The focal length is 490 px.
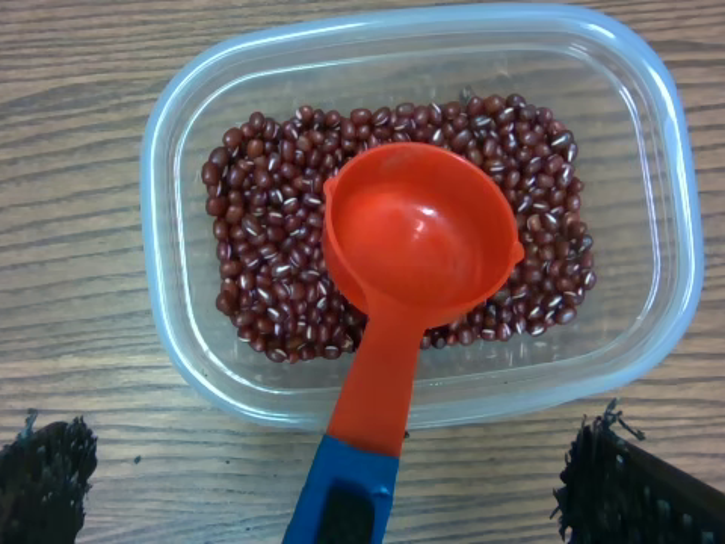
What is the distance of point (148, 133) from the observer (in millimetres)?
135

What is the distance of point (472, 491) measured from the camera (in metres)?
0.212

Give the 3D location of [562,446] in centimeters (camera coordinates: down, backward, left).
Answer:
(7.5, -21.6, -8.6)

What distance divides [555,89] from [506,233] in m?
0.052

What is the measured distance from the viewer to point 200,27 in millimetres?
213

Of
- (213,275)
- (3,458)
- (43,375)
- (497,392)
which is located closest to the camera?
(3,458)

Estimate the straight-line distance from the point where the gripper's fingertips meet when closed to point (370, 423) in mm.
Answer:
36

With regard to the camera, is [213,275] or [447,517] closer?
[213,275]

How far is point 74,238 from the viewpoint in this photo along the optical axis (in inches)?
8.05

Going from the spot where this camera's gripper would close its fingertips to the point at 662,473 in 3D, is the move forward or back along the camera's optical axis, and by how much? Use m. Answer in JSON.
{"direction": "back", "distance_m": 0.020}

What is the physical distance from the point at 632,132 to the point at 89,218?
0.209m

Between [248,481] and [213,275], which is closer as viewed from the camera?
[213,275]

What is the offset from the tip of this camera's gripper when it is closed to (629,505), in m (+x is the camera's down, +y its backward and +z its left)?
(0.003, 0.015, -0.048)

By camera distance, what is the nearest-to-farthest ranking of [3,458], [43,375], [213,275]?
[3,458], [213,275], [43,375]

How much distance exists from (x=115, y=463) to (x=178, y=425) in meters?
0.031

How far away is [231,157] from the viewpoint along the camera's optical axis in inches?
6.64

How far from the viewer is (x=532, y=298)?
18.5cm

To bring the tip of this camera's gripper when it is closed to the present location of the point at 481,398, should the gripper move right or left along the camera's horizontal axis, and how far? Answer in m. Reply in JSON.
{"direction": "right", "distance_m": 0.040}

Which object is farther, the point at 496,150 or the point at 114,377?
the point at 114,377

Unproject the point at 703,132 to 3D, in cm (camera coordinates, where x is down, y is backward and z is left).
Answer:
(-6.3, -22.7, -15.2)

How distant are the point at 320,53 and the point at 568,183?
0.331 ft

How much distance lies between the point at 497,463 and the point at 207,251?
0.150 meters

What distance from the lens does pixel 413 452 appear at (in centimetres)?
21.1

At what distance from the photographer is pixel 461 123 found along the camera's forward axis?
0.596ft

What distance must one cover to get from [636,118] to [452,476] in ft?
0.503

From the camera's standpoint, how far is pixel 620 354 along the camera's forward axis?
14.7 cm

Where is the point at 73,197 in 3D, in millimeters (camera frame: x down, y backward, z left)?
(-33, -205, 126)
